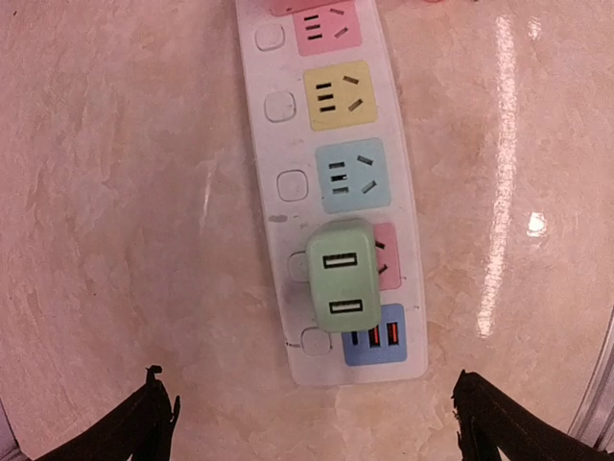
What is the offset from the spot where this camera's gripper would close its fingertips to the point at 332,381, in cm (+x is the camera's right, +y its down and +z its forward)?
(1.3, 3.4, 8.5)

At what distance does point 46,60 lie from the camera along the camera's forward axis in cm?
23.5

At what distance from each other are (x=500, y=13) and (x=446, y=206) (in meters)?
0.134

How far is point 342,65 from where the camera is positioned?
15.8 centimetres

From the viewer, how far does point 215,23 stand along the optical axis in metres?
0.199

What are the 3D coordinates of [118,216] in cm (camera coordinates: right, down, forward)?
(-14.4, -1.1, 23.1)

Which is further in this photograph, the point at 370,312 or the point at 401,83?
the point at 401,83

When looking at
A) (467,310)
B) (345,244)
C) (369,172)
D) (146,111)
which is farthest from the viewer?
(146,111)

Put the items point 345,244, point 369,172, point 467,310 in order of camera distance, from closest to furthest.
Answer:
1. point 345,244
2. point 369,172
3. point 467,310

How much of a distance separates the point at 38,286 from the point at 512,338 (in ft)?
1.355

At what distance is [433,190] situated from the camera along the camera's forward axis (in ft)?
0.609

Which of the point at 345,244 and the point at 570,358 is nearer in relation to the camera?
the point at 345,244

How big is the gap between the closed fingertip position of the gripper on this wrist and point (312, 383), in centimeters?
9.5

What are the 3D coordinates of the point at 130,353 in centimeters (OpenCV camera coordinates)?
(-14.9, 10.3, 24.5)

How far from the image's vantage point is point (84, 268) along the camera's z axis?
0.245 m

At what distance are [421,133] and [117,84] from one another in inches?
8.86

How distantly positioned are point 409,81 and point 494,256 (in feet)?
0.380

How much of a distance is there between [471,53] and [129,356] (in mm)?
338

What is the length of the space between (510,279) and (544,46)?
15.2 centimetres

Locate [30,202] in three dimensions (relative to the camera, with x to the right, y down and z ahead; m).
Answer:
(-0.274, -0.028, 0.255)

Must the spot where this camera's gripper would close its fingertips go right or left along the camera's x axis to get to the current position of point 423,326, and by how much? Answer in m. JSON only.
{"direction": "right", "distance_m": 0.059}

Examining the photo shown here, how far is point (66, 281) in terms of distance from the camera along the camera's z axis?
0.253 m

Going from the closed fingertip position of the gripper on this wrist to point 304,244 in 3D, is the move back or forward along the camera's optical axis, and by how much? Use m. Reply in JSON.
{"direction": "forward", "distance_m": 0.079}

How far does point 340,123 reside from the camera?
162mm

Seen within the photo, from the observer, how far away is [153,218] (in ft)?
0.735

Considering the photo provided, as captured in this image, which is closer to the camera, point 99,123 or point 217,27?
point 217,27

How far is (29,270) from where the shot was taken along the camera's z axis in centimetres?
26.6
